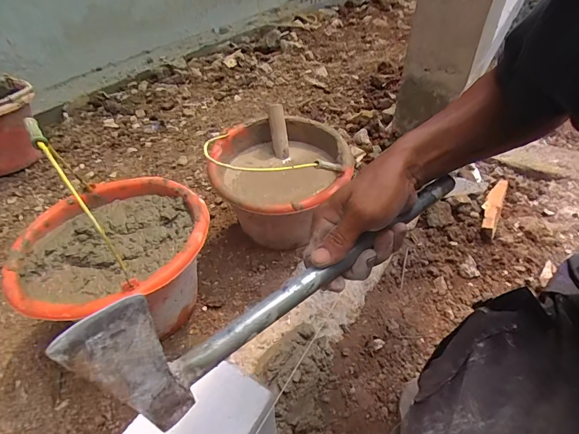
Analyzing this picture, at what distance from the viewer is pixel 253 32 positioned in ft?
6.205

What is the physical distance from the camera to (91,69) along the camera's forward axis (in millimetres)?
1412

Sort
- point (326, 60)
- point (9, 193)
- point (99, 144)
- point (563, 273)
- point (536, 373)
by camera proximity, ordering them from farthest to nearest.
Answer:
point (326, 60) → point (99, 144) → point (9, 193) → point (563, 273) → point (536, 373)

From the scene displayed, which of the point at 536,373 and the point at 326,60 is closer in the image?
the point at 536,373

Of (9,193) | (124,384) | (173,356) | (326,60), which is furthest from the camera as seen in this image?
(326,60)

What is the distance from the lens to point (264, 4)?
2.012 metres

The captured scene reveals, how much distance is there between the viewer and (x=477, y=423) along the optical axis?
247mm

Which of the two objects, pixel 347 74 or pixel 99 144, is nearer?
pixel 99 144

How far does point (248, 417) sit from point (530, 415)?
9.10 inches

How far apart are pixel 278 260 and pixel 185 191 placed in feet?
0.802

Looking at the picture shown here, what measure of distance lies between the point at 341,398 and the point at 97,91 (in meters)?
1.259

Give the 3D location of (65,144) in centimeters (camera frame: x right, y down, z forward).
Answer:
(-65.9, -21.3, 105.8)

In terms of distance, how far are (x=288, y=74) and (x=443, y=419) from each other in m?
1.388

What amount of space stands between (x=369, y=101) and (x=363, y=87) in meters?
0.115

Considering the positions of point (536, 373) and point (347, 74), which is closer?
point (536, 373)

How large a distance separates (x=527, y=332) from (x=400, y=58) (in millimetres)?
1507

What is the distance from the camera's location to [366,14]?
6.620 ft

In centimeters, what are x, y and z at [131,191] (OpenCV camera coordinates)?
(-28.5, -4.7, 64.8)

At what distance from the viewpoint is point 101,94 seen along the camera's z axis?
124.8 cm

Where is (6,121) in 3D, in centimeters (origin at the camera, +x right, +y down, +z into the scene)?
(-66.9, -22.6, 85.2)

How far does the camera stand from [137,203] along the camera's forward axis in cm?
61.9

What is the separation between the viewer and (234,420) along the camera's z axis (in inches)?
13.29

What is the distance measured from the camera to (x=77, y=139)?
3.545 feet
